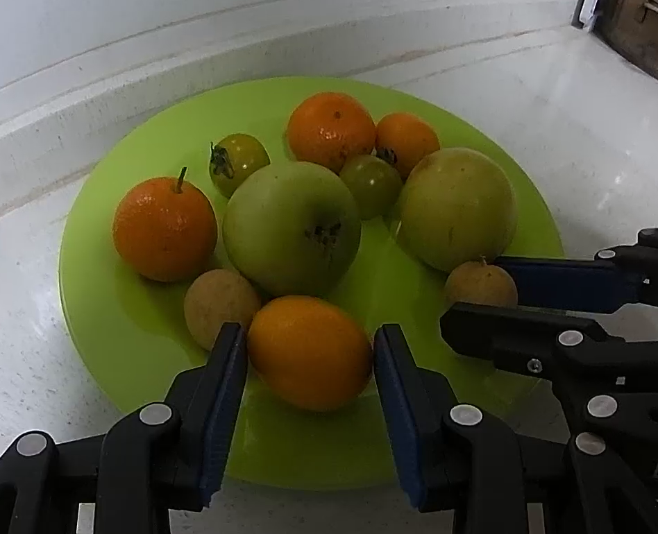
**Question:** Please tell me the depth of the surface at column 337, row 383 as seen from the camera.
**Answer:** 11.3 centimetres

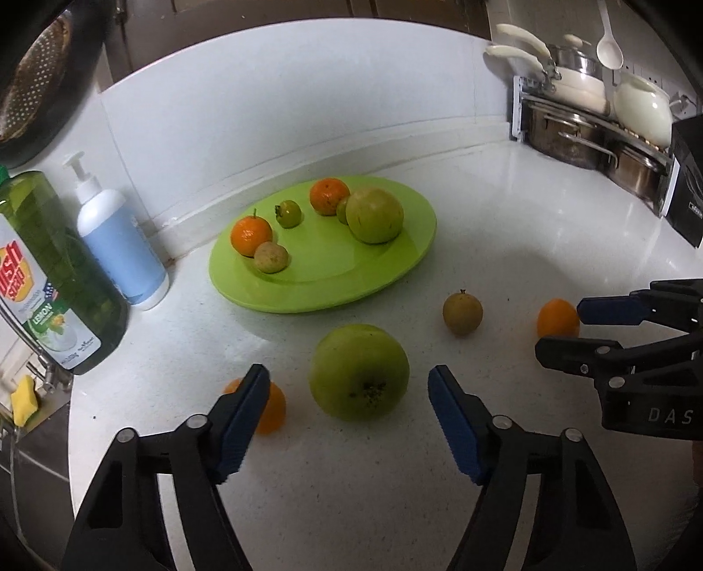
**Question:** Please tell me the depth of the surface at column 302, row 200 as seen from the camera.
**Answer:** 31.1 centimetres

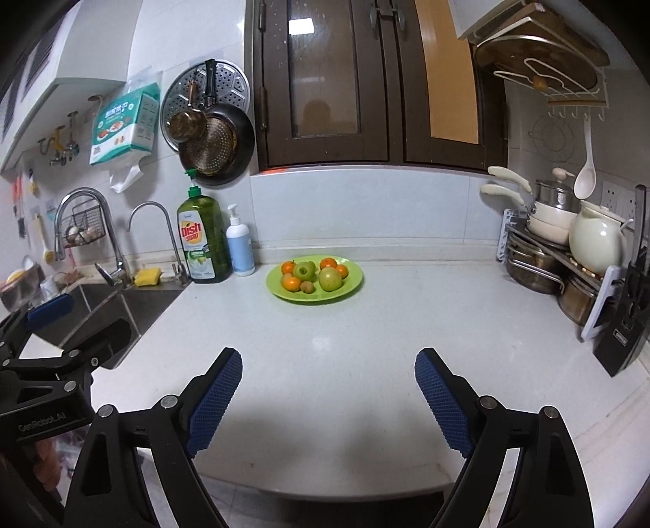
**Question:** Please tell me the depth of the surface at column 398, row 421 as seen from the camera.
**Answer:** 26.3 centimetres

